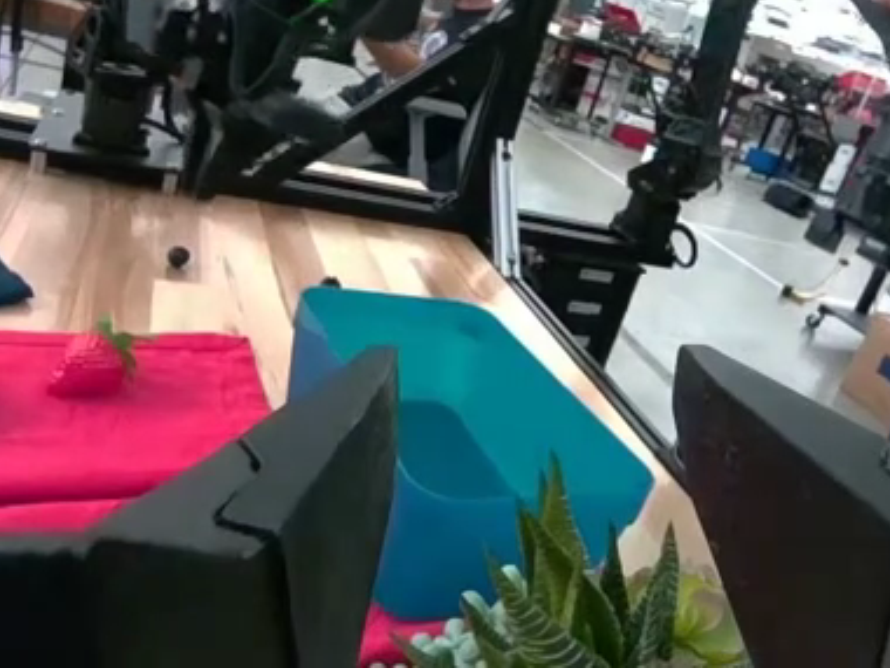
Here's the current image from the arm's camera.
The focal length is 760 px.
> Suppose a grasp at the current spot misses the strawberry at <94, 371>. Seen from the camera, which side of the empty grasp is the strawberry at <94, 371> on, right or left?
left
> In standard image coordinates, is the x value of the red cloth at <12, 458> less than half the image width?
yes
